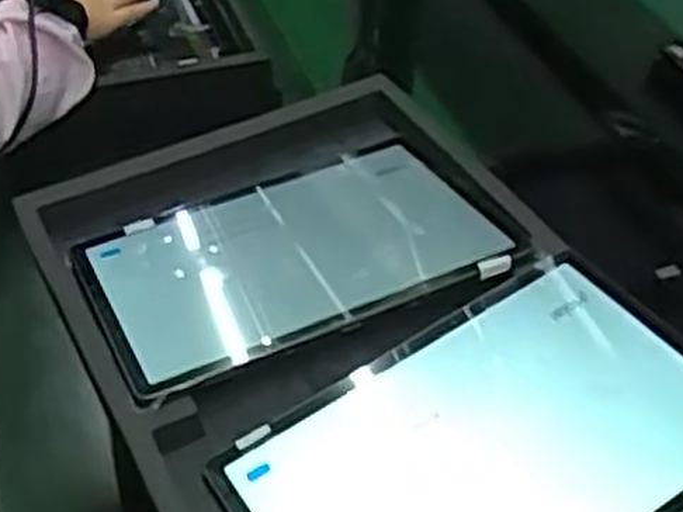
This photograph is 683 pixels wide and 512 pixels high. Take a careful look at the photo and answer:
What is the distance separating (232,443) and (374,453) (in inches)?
3.03

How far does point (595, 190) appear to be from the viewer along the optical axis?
1.114 metres

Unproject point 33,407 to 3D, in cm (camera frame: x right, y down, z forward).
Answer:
(-24.9, 12.2, 79.3)

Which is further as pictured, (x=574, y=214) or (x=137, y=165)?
(x=574, y=214)

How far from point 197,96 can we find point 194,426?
0.581 m

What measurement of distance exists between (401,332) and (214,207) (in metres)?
0.176

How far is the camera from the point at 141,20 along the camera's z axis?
1.152 m

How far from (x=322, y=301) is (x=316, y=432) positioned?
0.084 m

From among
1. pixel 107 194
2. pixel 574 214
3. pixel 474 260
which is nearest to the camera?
pixel 474 260

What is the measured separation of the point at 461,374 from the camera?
0.560 metres

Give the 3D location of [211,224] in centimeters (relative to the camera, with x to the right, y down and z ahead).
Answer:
(-8.8, -2.1, 66.7)

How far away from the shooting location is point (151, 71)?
107.7 centimetres

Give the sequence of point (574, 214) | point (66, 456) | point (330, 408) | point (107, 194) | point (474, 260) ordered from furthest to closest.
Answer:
point (574, 214) → point (66, 456) → point (107, 194) → point (474, 260) → point (330, 408)

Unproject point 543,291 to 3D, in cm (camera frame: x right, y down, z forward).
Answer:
(11.7, 2.1, 58.9)

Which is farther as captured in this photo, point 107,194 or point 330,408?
point 107,194

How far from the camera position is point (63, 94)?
0.999 metres

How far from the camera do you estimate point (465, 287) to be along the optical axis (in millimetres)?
597

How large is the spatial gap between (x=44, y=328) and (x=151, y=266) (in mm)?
221

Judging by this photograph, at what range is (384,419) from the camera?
544mm

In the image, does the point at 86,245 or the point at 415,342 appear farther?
the point at 86,245

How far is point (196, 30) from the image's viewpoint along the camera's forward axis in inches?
45.14

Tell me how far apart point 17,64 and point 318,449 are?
572 mm

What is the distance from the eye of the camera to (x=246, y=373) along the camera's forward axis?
0.569 metres
